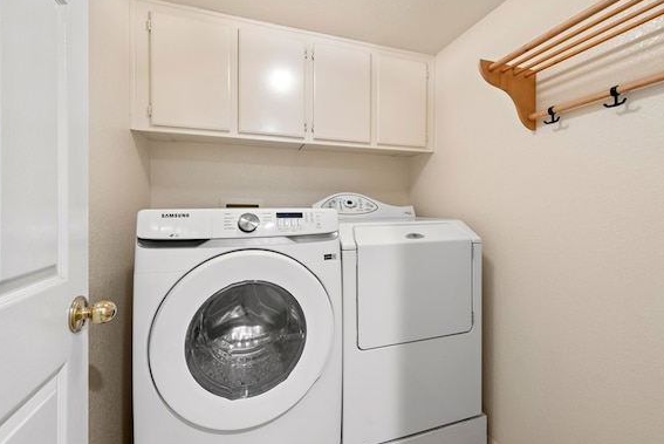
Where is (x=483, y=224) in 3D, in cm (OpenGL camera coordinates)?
(81, -1, -162)

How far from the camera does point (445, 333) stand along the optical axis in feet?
4.69

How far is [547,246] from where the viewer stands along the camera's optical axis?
128cm

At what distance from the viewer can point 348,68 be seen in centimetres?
183

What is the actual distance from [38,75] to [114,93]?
2.90 feet

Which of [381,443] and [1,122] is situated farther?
[381,443]

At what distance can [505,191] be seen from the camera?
1471 mm

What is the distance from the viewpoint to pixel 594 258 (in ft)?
3.62

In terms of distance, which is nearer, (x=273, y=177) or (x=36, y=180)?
(x=36, y=180)

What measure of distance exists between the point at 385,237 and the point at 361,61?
3.78 feet

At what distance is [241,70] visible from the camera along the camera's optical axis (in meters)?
1.65

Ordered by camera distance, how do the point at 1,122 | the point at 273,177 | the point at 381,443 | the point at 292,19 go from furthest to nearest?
the point at 273,177 → the point at 292,19 → the point at 381,443 → the point at 1,122

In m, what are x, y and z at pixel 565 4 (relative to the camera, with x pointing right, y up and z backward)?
(0.94, 0.88, -1.19)

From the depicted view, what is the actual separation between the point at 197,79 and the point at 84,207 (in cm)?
111

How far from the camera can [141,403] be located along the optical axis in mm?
1091

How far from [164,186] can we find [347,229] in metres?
1.19

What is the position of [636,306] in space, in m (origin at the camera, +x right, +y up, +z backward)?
(1.02, -0.28, -0.99)

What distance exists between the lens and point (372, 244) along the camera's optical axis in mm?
1340

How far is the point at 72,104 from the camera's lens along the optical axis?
0.67 m

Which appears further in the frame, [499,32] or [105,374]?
[499,32]

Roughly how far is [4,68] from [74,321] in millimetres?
476

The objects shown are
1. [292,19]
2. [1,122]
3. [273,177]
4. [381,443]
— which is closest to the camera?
[1,122]

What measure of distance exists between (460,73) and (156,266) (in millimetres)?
1840
